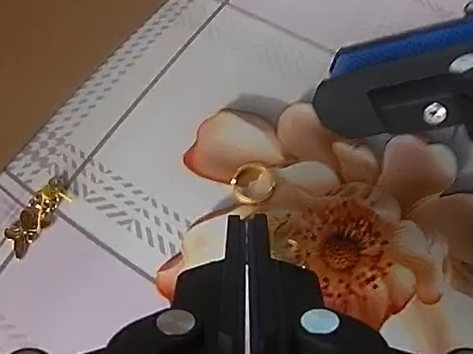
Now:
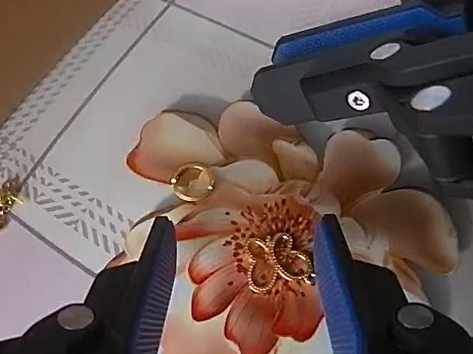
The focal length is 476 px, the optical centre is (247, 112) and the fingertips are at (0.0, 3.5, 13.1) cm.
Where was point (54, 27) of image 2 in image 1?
[109, 20]
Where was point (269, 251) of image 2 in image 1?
[331, 254]
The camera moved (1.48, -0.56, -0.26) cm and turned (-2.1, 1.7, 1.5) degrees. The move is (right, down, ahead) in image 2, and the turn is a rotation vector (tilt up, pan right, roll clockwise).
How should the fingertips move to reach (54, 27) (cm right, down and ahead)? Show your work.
In image 1: (109, 20)
Lens distortion: too large to triangulate
Depth ≈ 15.2 cm
Right of the camera ≈ -6.6 cm
Down from the camera ≈ -2.9 cm
From the fingertips = (right, down, depth) − fingertips = (-6.6, -2.9, 15.2) − (0.0, 3.5, 13.1) = (-6.6, -6.4, 2.1) cm
Between the fingers? no
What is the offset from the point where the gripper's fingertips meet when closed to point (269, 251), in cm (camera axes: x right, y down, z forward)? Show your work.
In image 1: (331, 254)
Lens distortion: small
Without the rotation = (331, 254) rotated by (2.1, -1.7, -1.5) degrees = (319, 233)
Shift in x = 319 − 269 = 50 px
Pixels from centre = 319 − 247 = 72 px
Depth = (focal length × move right − pixels from centre × move ahead) ÷ shift = (476 × 1.48 − 72 × (-0.26)) ÷ 50 = (704.48 − (-18.72)) ÷ 50 = 723.2 ÷ 50 = 14.5 cm
Right of the camera ≈ 0.7 cm
Down from the camera ≈ 4.4 cm
From the fingertips = (right, down, depth) − fingertips = (0.7, 4.4, 14.5) − (0.0, 3.5, 13.1) = (0.7, 0.9, 1.4) cm
Between the fingers? maybe
